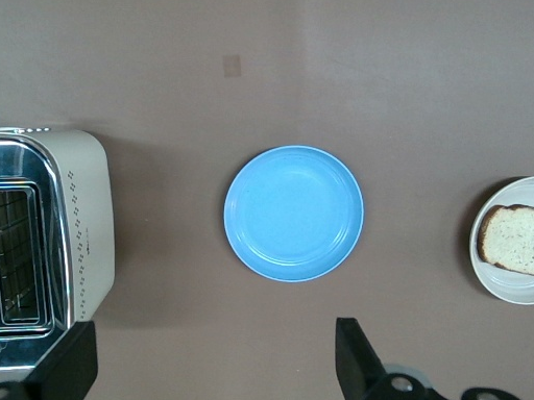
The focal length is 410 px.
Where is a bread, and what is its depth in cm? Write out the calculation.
Location: (525, 240)
Endpoints: (521, 272), (529, 206)
Span in the image = √((529 − 521)² + (272 − 206)²) = 66 px
Actual span ≈ 10.1 cm
Distance = focal length × actual span ÷ span in the image = 410 × 10.1 ÷ 66 = 62.7 cm
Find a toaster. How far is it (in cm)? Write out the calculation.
Location: (38, 184)
Endpoints: (3, 128), (23, 369)
Span in the image = √((23 − 3)² + (369 − 128)²) = 242 px
Actual span ≈ 25.4 cm
Distance = focal length × actual span ÷ span in the image = 410 × 25.4 ÷ 242 = 43.0 cm
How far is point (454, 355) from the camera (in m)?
0.639
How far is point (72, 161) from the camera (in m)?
0.439
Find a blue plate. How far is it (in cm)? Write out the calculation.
Location: (295, 203)
Endpoints: (224, 214), (363, 214)
Span in the image = 363 − 224 = 139 px
Actual span ≈ 19.8 cm
Distance = focal length × actual span ÷ span in the image = 410 × 19.8 ÷ 139 = 58.4 cm
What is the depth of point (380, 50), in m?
0.567
